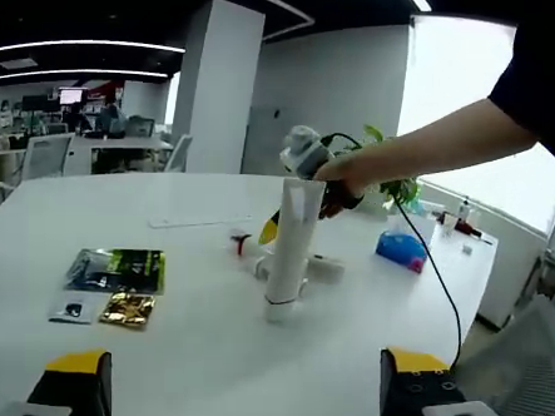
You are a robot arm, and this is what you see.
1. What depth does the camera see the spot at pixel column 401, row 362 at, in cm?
8.7
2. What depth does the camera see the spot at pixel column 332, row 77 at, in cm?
300.6
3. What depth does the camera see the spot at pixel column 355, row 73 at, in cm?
276.0
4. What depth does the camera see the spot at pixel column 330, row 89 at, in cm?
304.9
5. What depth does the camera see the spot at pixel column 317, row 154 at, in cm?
40.1
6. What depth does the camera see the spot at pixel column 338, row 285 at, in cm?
45.8
